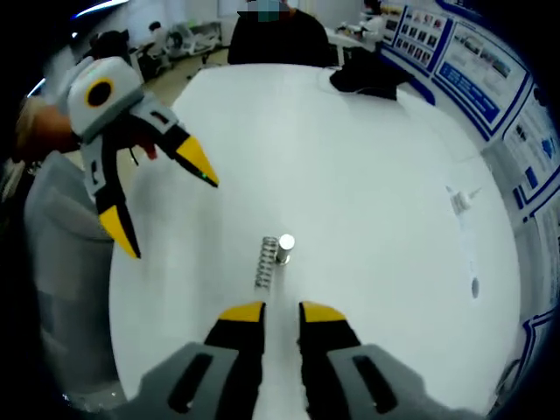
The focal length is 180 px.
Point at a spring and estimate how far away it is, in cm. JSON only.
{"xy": [269, 247], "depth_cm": 19.0}
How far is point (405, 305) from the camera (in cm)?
17.1
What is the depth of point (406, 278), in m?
0.187
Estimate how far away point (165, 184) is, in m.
0.218
